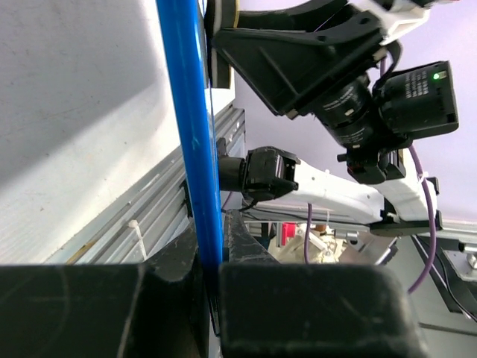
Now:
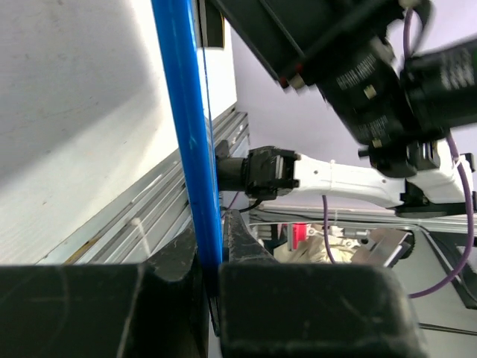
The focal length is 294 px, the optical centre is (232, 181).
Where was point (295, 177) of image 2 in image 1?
[295, 180]
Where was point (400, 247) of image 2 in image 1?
[389, 249]
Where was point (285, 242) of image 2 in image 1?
[274, 238]
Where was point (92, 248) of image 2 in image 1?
[88, 252]
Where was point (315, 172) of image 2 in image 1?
[312, 178]
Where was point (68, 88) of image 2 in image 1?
[69, 86]
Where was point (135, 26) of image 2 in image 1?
[139, 20]
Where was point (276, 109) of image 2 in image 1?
hidden
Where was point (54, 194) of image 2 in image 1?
[52, 199]
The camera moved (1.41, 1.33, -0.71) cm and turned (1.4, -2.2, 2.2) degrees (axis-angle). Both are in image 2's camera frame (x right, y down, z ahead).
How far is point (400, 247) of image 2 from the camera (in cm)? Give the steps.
In image 1: (389, 249)
Lens distortion: small
With the camera's turn undone = (389, 249) rotated by (-1.4, 2.2, -2.2) degrees = (408, 252)
Shift in x = 408 − 400 = 8 px, too small to triangulate
Depth ≈ 75.5 cm
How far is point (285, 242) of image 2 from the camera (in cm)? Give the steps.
In image 1: (274, 238)
Lens distortion: small
With the camera's turn undone = (274, 238) rotated by (-1.4, 2.2, -2.2) degrees = (288, 244)
Shift in x = 288 − 285 = 3 px, too small to triangulate
Depth ≈ 162.9 cm
